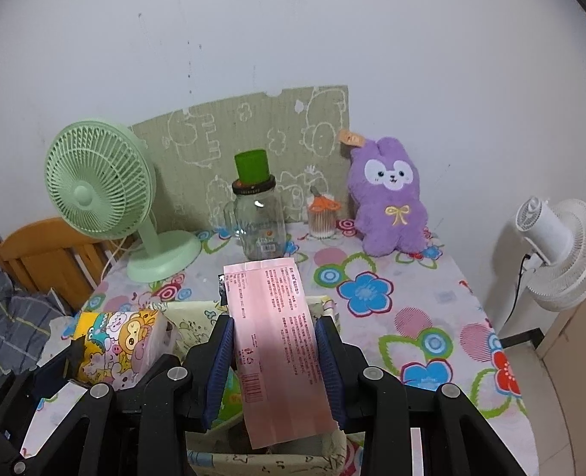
**What's the distance to the spot at pixel (305, 328) from the camera position?**
11.5 centimeters.

**Work out how far the spot at pixel (305, 328) is from the spot at pixel (167, 145).**
52.8 centimeters.

**Checking: how far is the spot at pixel (167, 145) from my camera right now?**
49.7 centimeters.

**Tell me the distance between the camera and the spot at pixel (168, 341).**
12.2 centimeters.

